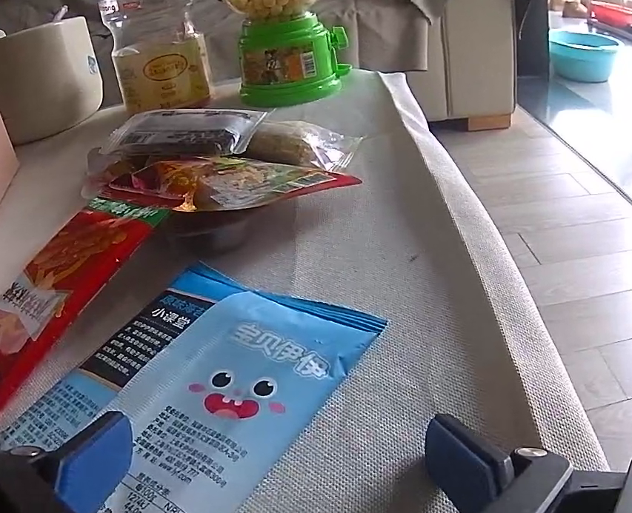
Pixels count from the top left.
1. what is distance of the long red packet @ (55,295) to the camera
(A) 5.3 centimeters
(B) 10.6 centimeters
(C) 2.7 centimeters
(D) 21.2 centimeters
D
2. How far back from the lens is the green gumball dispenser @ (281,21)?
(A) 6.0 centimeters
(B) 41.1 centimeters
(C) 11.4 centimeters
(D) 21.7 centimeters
B
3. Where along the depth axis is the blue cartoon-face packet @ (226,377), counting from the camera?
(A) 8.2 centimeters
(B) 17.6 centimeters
B
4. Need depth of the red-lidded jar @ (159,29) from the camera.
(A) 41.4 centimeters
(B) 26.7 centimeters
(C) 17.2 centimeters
A
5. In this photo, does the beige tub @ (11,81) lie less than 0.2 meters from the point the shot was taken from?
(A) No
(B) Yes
A
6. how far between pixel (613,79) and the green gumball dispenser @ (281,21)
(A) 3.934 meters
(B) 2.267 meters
B
